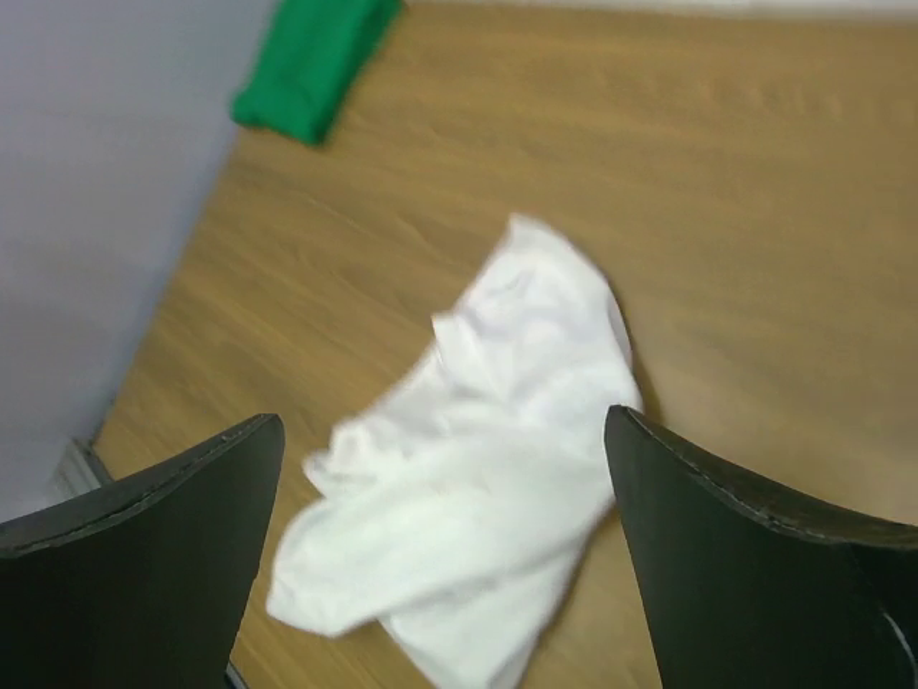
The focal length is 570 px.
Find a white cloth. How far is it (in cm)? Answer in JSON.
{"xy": [466, 488], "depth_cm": 45.8}
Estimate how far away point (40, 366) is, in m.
0.761
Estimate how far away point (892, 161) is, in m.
0.361
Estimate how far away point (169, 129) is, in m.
0.748
